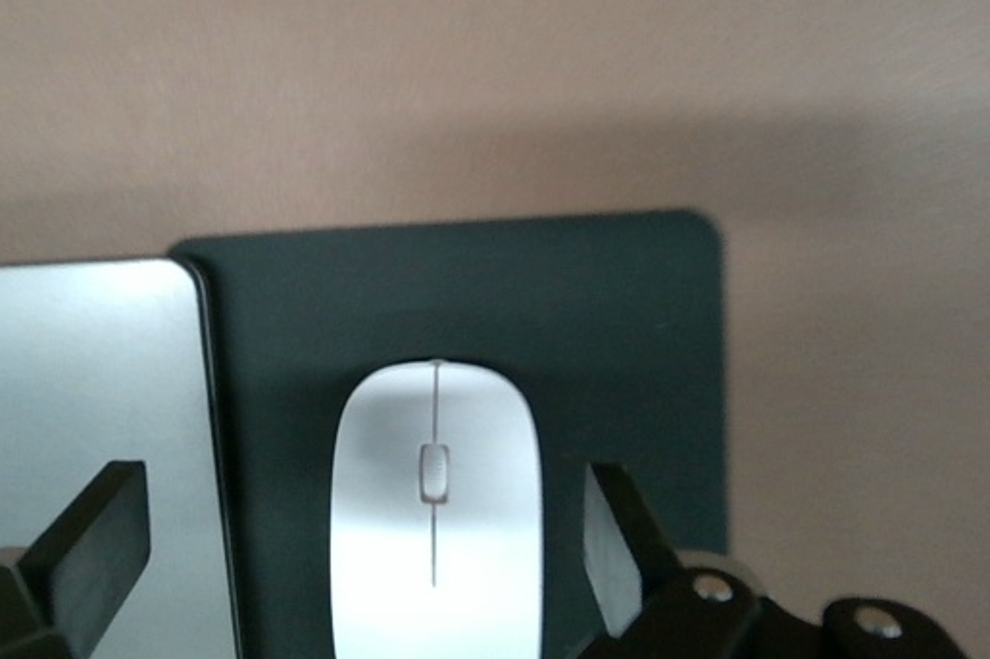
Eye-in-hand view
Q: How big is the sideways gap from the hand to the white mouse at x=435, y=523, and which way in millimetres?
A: The left/right displacement of the white mouse at x=435, y=523 relative to the tool tip is 16 mm to the right.
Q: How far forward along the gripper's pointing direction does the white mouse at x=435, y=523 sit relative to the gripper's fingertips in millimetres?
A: The remaining forward travel before the fingers are even with the white mouse at x=435, y=523 is 44 mm.
